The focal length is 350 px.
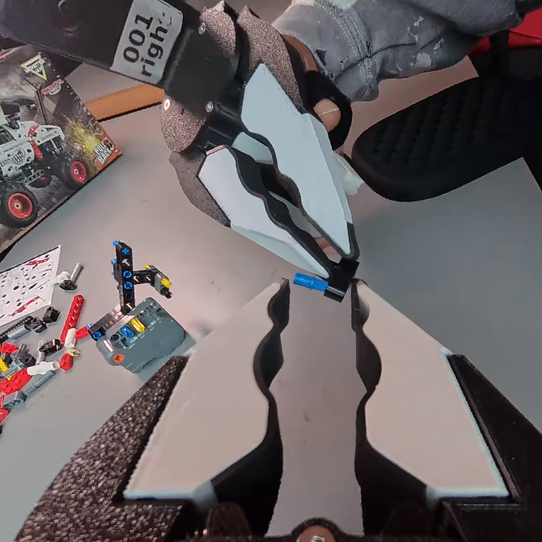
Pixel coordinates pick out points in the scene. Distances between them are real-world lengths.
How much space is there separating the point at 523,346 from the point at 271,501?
16.3 cm

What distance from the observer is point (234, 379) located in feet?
0.285

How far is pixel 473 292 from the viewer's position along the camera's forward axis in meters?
0.210

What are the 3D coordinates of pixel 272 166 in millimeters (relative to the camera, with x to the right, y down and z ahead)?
(3, -59, 224)

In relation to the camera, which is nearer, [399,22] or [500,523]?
[500,523]

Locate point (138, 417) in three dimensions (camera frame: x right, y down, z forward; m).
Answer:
(-0.028, 0.033, 0.079)

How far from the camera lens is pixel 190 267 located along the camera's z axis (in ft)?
1.129

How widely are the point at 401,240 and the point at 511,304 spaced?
0.096m

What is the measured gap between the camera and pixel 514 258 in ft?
0.712

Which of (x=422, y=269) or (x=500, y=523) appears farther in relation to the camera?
(x=422, y=269)

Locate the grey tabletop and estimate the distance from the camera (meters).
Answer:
(475, 266), 0.224 meters

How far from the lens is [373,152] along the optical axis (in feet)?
1.087

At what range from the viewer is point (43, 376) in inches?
11.99

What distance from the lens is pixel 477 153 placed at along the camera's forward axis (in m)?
0.278

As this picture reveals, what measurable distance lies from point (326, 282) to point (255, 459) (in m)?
0.094

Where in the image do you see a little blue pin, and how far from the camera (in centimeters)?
[310,281], 15.2 centimeters

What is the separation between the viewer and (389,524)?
1.96 inches

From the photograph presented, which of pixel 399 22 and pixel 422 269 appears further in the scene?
pixel 399 22

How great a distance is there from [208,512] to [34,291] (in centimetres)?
42.2

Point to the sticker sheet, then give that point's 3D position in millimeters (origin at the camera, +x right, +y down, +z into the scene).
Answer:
(1,293), at (-285, 32, 434)
